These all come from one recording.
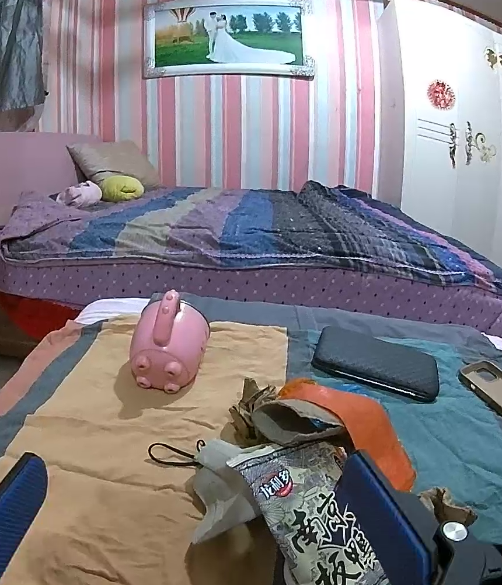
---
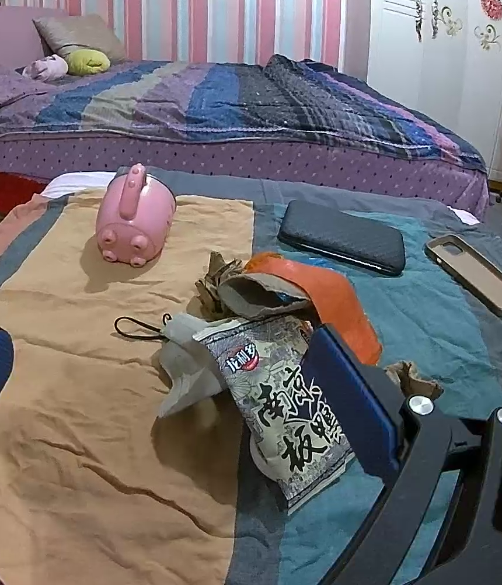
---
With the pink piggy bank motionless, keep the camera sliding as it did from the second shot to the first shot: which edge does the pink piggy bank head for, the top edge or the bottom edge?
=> the bottom edge
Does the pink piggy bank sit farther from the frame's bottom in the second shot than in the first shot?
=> yes
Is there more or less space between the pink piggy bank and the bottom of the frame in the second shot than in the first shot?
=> more
